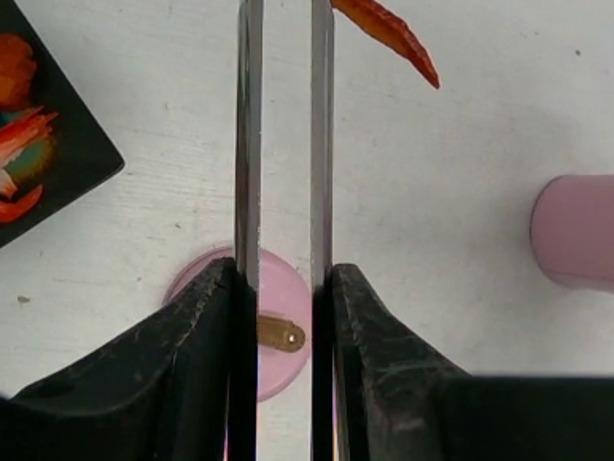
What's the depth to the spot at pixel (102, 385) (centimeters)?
Roughly 7.8 centimeters

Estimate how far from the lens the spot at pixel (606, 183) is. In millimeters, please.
Roughly 510 millimeters

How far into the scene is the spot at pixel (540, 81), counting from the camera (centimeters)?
Roughly 57.5 centimeters

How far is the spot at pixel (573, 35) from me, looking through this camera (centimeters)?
Roughly 59.5 centimeters

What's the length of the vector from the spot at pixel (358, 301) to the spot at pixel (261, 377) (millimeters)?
Roughly 327 millimeters

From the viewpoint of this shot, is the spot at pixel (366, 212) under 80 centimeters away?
Yes

